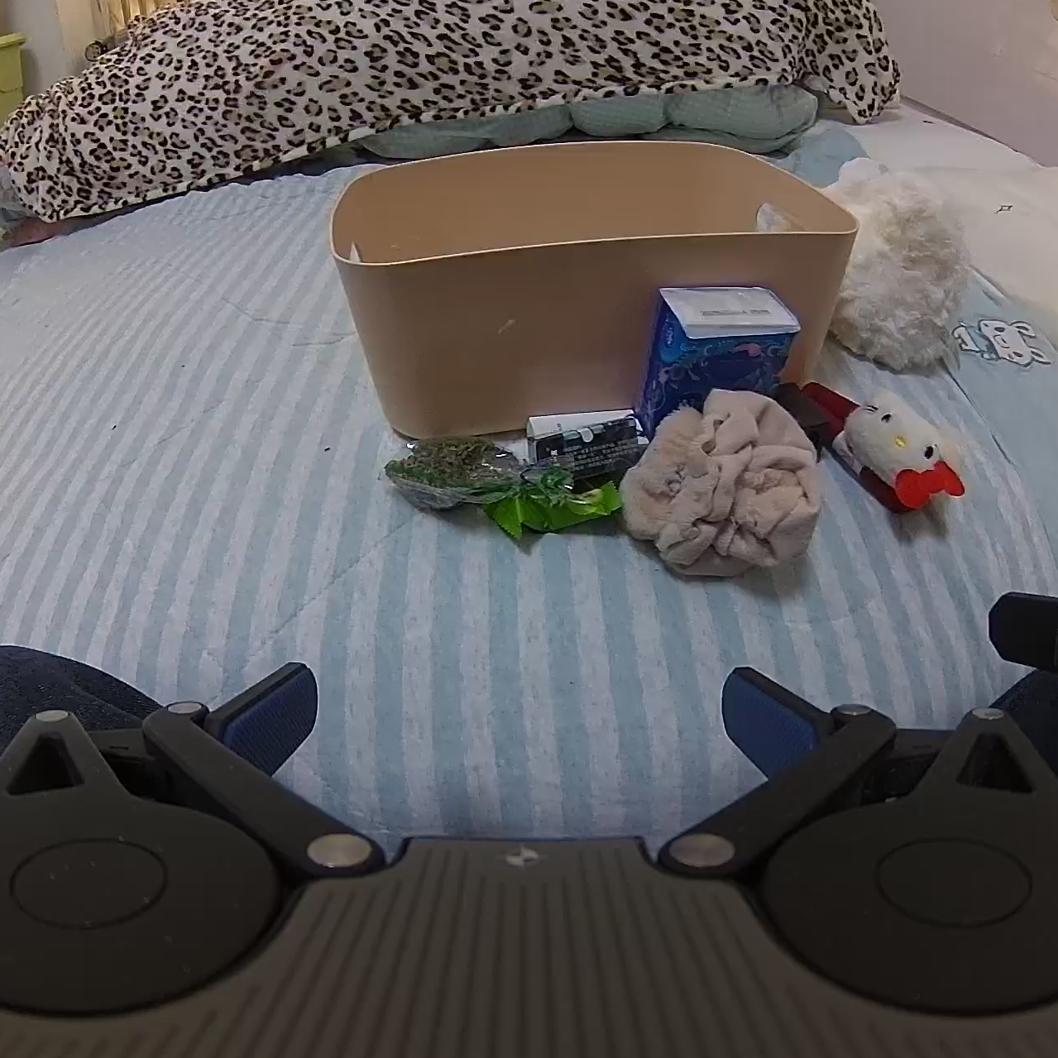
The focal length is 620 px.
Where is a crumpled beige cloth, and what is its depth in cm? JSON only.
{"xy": [729, 488], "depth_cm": 25.0}
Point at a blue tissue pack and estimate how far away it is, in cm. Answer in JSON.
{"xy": [720, 356], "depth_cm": 27.3}
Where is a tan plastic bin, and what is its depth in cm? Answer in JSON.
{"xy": [522, 331], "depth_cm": 28.9}
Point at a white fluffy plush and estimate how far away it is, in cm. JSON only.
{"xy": [902, 273], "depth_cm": 34.4}
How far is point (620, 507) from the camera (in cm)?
28.9
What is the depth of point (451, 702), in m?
0.244
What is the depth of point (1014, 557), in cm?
27.6
